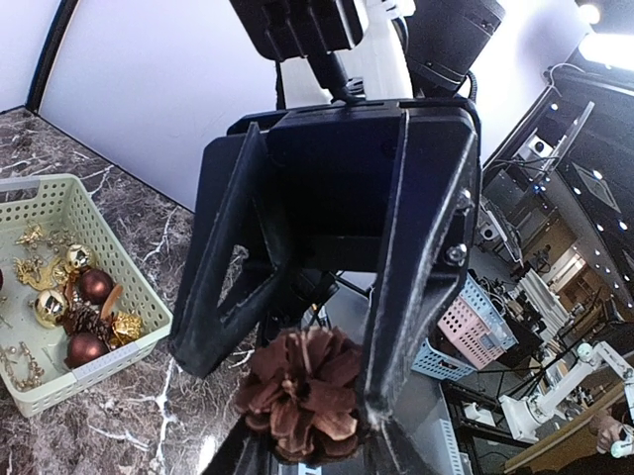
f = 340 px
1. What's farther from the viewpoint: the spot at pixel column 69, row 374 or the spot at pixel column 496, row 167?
The spot at pixel column 496, row 167
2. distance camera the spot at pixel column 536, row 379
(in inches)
102.0 in
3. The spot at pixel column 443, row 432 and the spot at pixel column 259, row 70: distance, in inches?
33.4 in
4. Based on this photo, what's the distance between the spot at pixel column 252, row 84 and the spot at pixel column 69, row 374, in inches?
23.2 in
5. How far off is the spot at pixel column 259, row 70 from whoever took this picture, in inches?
24.1 in
